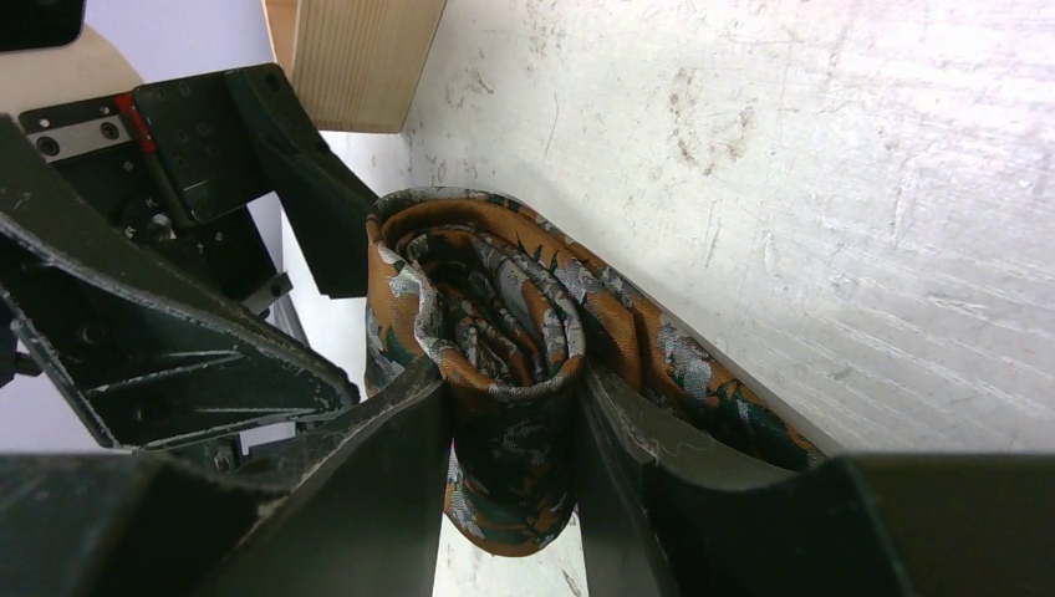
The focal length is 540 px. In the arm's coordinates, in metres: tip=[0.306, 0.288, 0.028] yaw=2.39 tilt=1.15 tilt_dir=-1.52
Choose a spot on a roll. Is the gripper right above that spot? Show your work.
Roll: pixel (504, 322)
Spot straight below the gripper: (512, 363)
Error right in the picture ≈ -0.007 m
Error up in the picture ≈ 0.009 m
Picture right, in the arm's axes = (cos(yaw), sin(yaw)) = (cos(2.39), sin(2.39)) = (-0.731, 0.683)
Picture up, in the arm's axes = (-sin(yaw), cos(yaw)) = (-0.683, -0.731)
Move = error right · picture right + error up · picture up = -0.007 · (-0.731, 0.683) + 0.009 · (-0.683, -0.731) = (-0.001, -0.011) m
Target = tip + move = (0.306, 0.288) + (-0.001, -0.011) = (0.305, 0.277) m
Length of the move = √((-0.001)² + (-0.011)²) = 0.011 m
Lined up (within 0.02 m)? 0.011 < 0.02, so yes
